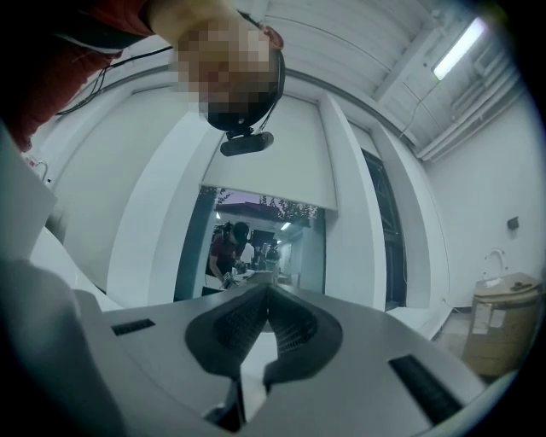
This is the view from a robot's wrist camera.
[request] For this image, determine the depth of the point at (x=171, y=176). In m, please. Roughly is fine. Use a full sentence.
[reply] From the viewpoint of this photo, the point at (x=171, y=176) is 0.41 m away.
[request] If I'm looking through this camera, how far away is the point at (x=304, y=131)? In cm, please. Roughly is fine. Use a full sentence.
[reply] From where the picture was taken, the point at (x=304, y=131) is about 90 cm away.
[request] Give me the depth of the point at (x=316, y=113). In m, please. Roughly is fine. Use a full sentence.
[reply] The point at (x=316, y=113) appears at a camera distance of 1.09 m.
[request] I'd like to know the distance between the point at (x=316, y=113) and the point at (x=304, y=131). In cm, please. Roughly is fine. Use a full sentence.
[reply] The real-world distance between the point at (x=316, y=113) and the point at (x=304, y=131) is approximately 52 cm.
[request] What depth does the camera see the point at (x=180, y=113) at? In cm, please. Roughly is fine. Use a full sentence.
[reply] From where the picture was taken, the point at (x=180, y=113) is about 64 cm away.
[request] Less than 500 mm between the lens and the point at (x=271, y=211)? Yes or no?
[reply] No.
